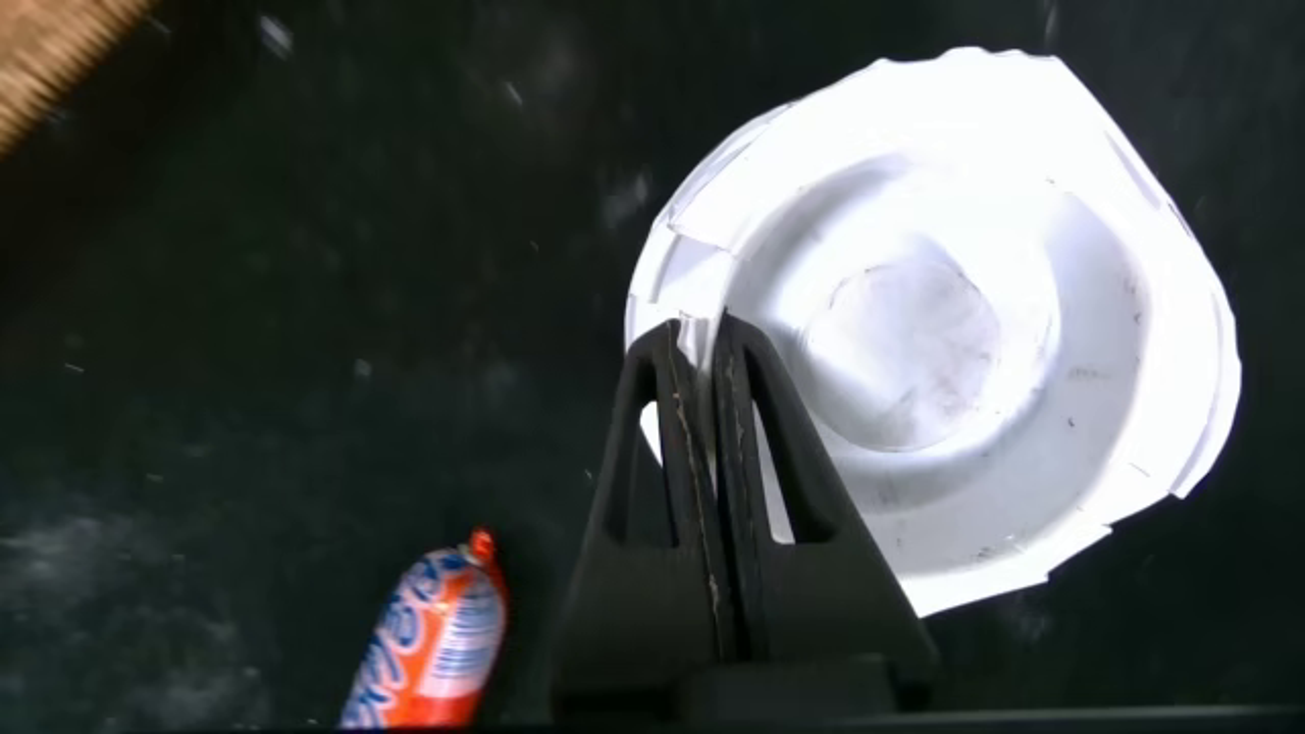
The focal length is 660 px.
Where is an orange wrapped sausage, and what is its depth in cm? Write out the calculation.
Position in the image: (429, 647)
Edge pixels: (382, 617), (495, 659)
Span in pixels = sqrt((495 - 382)^2 + (659 - 617)^2) = 121 px
Real span ≈ 2.8 cm
Distance from the camera = focal length * real span / span in pixels = 660 * 2.8 / 121 = 15.3 cm
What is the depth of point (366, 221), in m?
0.158
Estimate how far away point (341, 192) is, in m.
0.157
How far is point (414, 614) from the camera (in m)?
0.146
